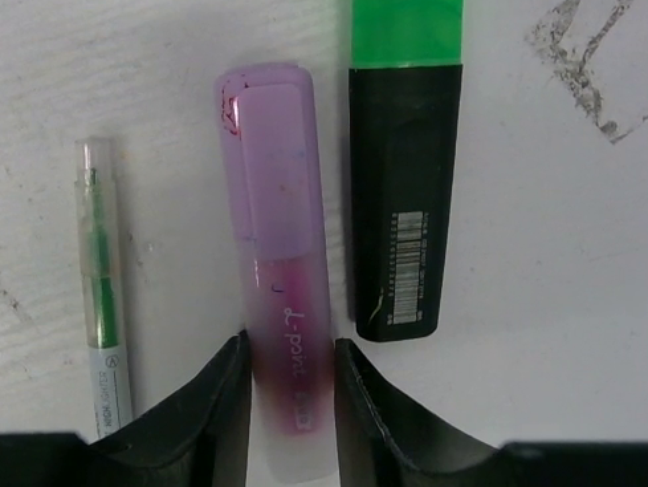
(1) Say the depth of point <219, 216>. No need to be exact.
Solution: 14 cm
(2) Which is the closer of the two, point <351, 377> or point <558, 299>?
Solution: point <351, 377>
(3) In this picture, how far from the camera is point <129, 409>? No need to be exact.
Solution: 15 cm
